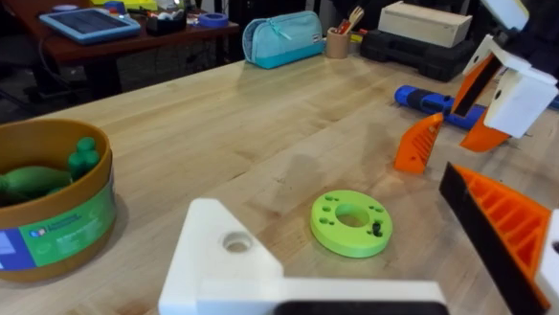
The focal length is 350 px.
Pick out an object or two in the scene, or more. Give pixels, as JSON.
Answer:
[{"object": "small dark screw", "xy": [375, 231]}, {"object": "green disc", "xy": [351, 223]}, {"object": "bucket", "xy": [36, 218]}]

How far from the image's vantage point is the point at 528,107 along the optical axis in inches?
11.91

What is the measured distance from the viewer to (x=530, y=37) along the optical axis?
321 millimetres

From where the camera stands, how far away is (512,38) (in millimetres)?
326

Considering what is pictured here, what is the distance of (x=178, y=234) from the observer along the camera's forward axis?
1.201ft

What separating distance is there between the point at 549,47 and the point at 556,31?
0.014 meters

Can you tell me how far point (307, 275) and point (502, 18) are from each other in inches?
12.18

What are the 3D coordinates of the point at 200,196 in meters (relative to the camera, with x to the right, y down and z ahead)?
(-0.093, 0.046, 0.413)

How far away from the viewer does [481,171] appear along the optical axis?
49.4 cm

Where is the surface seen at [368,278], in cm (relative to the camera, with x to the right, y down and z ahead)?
(8.7, 11.8, 34.0)

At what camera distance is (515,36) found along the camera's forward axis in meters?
0.324

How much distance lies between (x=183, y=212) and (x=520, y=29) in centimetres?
38.9

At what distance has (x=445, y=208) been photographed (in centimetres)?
42.8

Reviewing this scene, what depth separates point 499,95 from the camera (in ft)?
1.081
